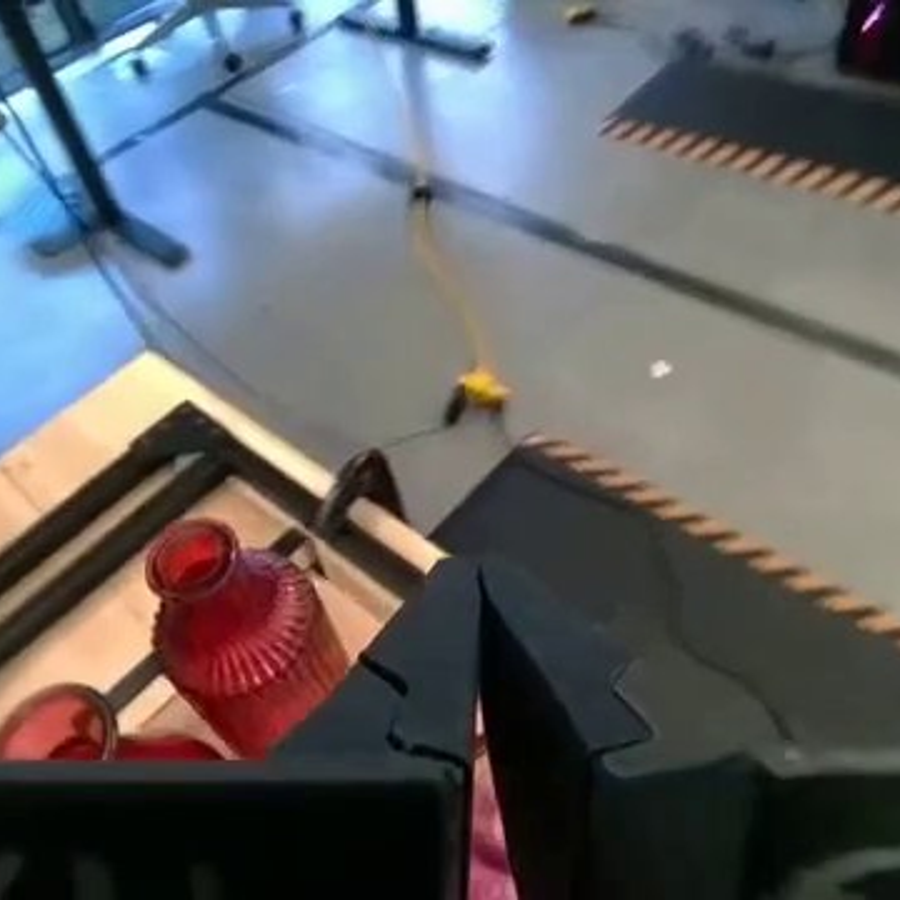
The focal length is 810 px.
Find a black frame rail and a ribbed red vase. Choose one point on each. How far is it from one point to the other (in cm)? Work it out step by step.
Black frame rail: at (188, 438), depth ≈ 64.0 cm
Ribbed red vase: at (243, 633), depth ≈ 26.4 cm
Offset across the image ≈ 13.5 cm
Depth offset = 64.0 - 26.4 = 37.6 cm
Total distance = sqrt(offset across the image^2 + depth offset^2) = sqrt(13.5^2 + 37.6^2) = 40.0 cm
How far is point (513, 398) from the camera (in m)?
1.790
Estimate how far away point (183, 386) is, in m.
0.702
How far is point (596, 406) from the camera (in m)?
1.734
